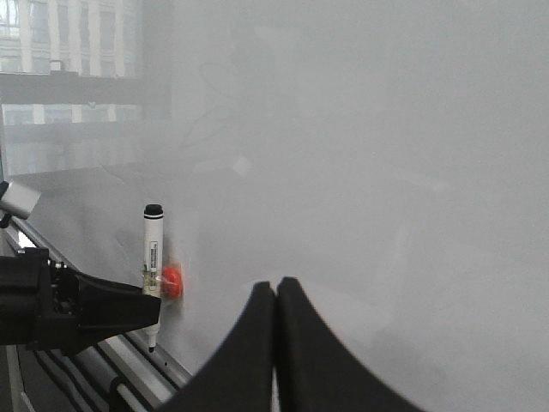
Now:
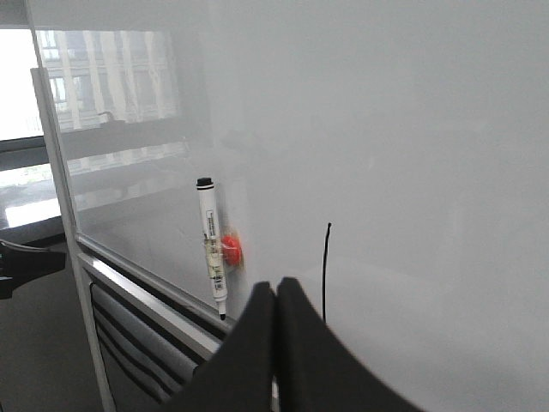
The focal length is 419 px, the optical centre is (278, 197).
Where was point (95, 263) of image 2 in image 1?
[20, 237]
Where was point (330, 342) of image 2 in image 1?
on the gripper
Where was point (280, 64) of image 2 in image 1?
[256, 116]
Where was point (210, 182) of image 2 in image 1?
[160, 211]
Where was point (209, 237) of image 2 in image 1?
[149, 269]
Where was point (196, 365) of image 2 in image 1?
[115, 376]
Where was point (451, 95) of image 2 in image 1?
[430, 214]
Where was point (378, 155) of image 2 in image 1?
[344, 244]
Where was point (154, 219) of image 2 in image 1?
[93, 220]
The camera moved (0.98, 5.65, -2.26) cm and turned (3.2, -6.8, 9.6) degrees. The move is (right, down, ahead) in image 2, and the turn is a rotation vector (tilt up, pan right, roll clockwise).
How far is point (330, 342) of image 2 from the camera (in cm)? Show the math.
Match in image 1: it moves with the camera, so can't triangulate
Depth: about 8.1 cm
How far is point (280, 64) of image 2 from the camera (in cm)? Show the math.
Match in image 1: (256, 116)
Lens distortion: small
With the camera's turn undone = (256, 116) rotated by (-3.2, 6.8, -9.6) degrees = (294, 141)
Disparity in y = 141 - 64 = 77 px
Pixels from centre = 141 - 197 = -56 px
Depth = (focal length * move down - pixels from centre * move ahead) / disparity = (419 * 5.65 - (-56) * (-2.26)) / 77 = (2367.35 - 126.56) / 77 = 2240.79 / 77 = 29.1 cm
